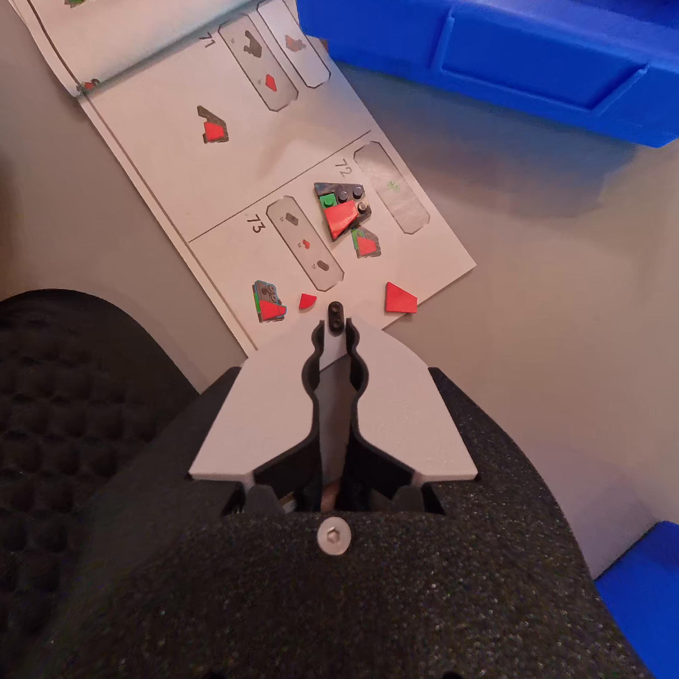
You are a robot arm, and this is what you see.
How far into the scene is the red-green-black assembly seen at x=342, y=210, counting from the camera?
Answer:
Roughly 147 millimeters from the viewpoint.
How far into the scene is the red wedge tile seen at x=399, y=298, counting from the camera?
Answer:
Roughly 148 millimeters from the viewpoint.
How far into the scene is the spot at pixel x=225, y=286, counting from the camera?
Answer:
Roughly 147 millimeters from the viewpoint.
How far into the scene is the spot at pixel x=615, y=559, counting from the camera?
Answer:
Roughly 148 millimeters from the viewpoint.
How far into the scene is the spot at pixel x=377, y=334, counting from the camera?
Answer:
Roughly 111 millimeters from the viewpoint.
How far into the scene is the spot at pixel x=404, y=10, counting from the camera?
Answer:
Roughly 112 millimeters from the viewpoint.
